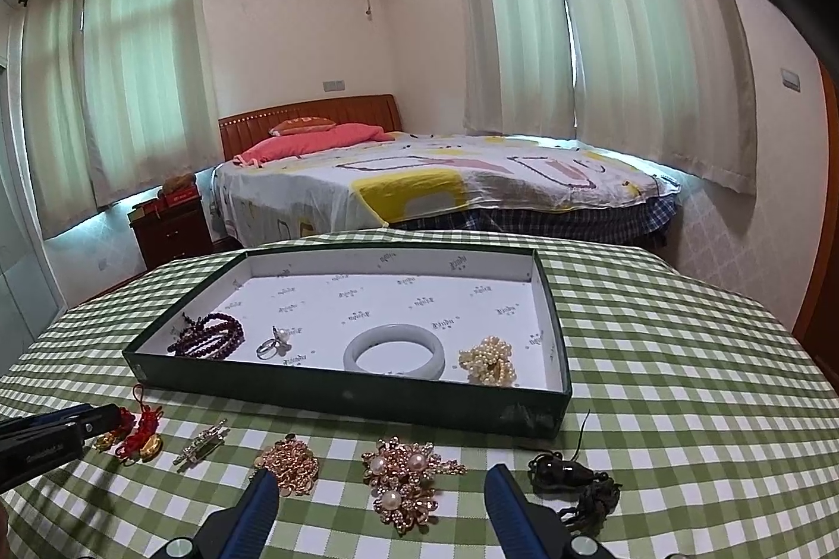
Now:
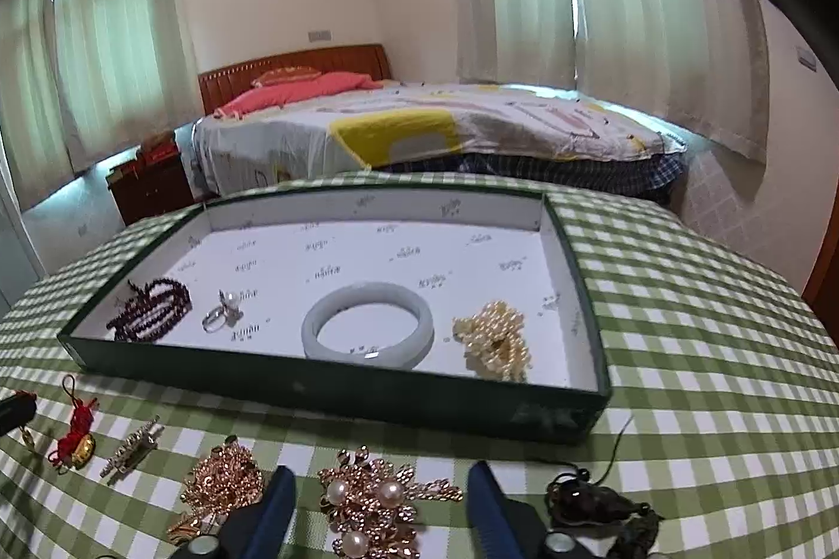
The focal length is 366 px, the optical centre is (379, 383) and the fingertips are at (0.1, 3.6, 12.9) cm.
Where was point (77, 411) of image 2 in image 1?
[144, 415]
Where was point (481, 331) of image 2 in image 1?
[479, 357]
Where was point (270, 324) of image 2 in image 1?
[315, 355]
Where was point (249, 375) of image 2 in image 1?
[305, 388]
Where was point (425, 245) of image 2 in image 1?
[437, 295]
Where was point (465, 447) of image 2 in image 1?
[469, 439]
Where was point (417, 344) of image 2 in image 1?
[432, 369]
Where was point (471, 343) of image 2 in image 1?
[472, 367]
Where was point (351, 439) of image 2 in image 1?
[386, 434]
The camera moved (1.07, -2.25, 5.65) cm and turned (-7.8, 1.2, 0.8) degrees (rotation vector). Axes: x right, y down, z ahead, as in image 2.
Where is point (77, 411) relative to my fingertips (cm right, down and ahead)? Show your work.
In image 1: (144, 415)
Lens distortion: too large to triangulate
Estimated depth: about 16.7 cm
Right of the camera: about -18.7 cm
Down from the camera: about 1.7 cm
From the fingertips = (right, down, depth) - fingertips = (-18.7, 1.7, 16.7) - (0.1, 3.6, 12.9) = (-18.8, -1.9, 3.8) cm
If I closed now, would that point be between the fingertips? no
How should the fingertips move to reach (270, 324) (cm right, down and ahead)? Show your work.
In image 1: (315, 355)
Lens distortion: too large to triangulate
Estimated depth: about 21.1 cm
Right of the camera: about -6.6 cm
Down from the camera: about -3.5 cm
From the fingertips = (right, down, depth) - fingertips = (-6.6, -3.5, 21.1) - (0.1, 3.6, 12.9) = (-6.7, -7.1, 8.2) cm
If I closed now, would that point be between the fingertips? no
